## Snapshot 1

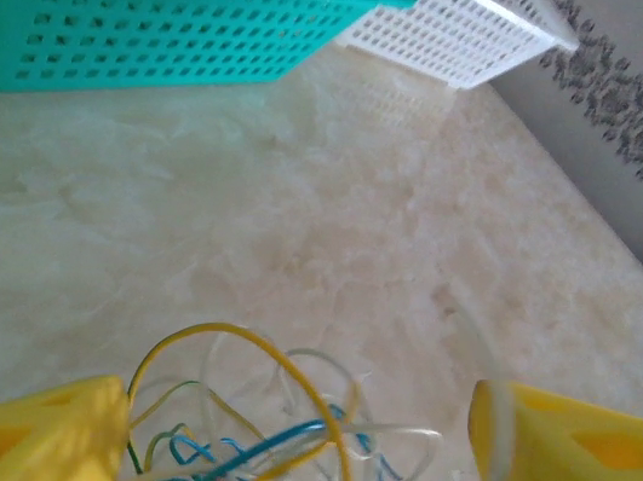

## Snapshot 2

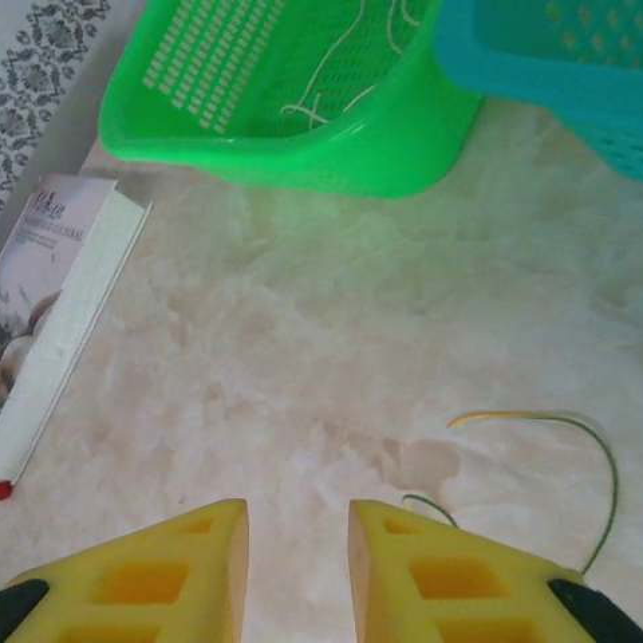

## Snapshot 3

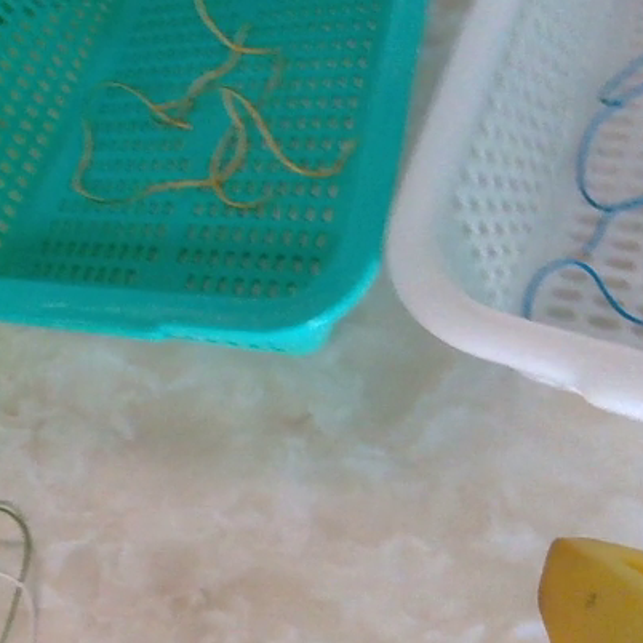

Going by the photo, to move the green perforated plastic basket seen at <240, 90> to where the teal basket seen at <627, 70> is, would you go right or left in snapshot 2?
Right
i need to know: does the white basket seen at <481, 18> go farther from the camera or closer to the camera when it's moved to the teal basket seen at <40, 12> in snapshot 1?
Closer
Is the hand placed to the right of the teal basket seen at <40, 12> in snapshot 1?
Yep
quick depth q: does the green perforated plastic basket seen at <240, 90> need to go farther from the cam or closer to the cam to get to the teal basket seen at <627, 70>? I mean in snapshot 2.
Closer
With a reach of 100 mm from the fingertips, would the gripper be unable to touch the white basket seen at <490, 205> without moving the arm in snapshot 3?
Yep
